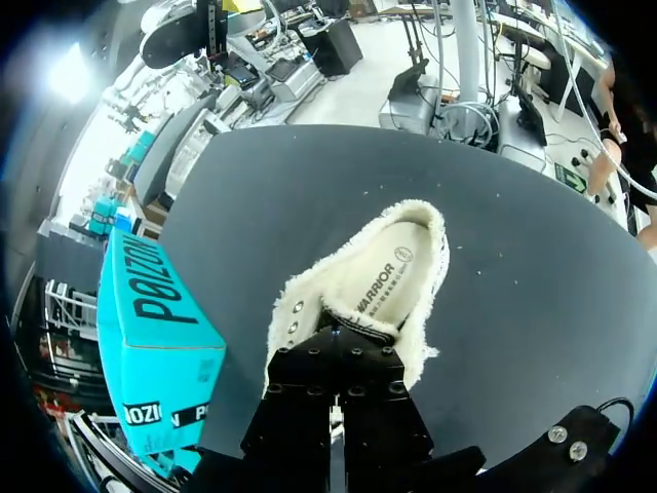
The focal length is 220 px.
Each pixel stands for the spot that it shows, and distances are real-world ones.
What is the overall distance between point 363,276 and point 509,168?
0.22 meters

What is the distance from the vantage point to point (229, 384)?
0.24m

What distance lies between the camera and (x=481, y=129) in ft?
2.24

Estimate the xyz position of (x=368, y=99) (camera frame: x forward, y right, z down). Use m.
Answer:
(1.318, 0.245, -1.154)

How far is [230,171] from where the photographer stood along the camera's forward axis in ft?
1.23

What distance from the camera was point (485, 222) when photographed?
180 millimetres

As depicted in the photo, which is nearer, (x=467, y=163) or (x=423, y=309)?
(x=423, y=309)

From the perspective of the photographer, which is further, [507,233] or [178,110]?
[178,110]

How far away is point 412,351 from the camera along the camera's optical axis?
9.9cm

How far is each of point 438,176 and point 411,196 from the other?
0.140ft

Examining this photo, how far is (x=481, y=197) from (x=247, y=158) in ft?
1.26

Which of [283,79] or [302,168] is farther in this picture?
[283,79]

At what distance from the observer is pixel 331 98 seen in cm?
147.8

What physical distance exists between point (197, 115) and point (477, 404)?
1.38 meters

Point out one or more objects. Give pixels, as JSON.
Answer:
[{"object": "tongue", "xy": [354, 327]}]

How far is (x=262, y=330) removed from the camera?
0.25 metres

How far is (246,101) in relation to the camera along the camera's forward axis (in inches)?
67.20

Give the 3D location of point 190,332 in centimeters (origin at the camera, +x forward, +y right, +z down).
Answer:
(22.8, -19.3, 10.5)
